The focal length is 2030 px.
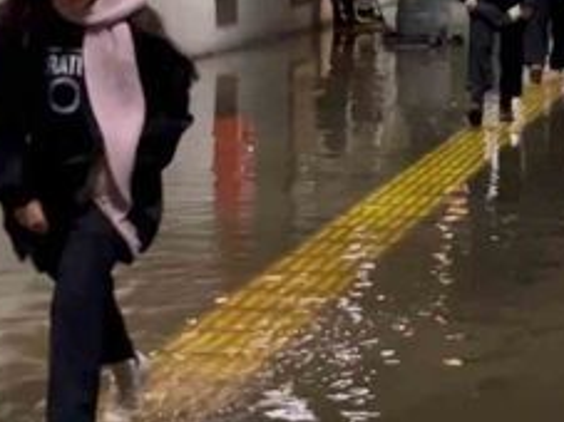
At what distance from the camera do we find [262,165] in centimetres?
1189

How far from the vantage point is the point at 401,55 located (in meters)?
20.6

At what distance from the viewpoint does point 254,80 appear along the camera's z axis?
17.8 meters

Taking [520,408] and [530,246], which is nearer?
[520,408]

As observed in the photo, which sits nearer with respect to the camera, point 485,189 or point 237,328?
point 237,328

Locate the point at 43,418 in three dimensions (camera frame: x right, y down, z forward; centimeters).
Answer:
(-70, 61, 604)

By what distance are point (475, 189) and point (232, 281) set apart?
9.52 feet

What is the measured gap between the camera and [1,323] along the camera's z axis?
7.42 m

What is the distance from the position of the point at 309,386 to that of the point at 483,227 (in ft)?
10.7

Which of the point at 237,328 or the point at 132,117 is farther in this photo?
the point at 237,328

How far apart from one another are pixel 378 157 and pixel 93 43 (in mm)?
7019

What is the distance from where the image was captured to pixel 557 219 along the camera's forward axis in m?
9.75

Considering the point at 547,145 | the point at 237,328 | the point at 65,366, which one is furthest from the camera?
the point at 547,145

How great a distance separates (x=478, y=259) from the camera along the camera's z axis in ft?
28.5

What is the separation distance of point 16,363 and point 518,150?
20.5ft

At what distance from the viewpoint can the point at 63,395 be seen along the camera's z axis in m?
5.20

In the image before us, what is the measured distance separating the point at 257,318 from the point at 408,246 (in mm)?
1688

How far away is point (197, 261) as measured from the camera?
28.3 feet

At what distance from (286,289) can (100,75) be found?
111 inches

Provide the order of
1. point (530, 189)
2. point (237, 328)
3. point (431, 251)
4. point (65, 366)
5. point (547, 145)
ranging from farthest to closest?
point (547, 145) > point (530, 189) > point (431, 251) > point (237, 328) > point (65, 366)

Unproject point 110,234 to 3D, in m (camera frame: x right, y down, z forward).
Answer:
(-0.45, 0.06, 5.34)

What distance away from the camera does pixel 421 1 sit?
2219cm

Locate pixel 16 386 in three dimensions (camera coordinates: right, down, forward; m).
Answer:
(-0.84, 0.55, 6.44)
